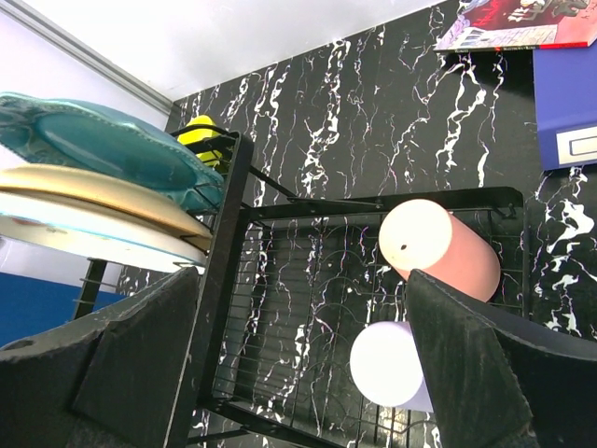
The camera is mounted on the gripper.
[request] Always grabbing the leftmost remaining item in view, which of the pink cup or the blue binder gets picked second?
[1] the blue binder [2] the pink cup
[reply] 1
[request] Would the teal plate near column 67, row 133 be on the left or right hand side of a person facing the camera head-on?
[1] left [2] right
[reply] 2
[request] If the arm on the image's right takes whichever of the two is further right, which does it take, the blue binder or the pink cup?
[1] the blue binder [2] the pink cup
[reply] 1
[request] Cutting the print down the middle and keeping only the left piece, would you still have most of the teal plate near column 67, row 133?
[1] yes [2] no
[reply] 1
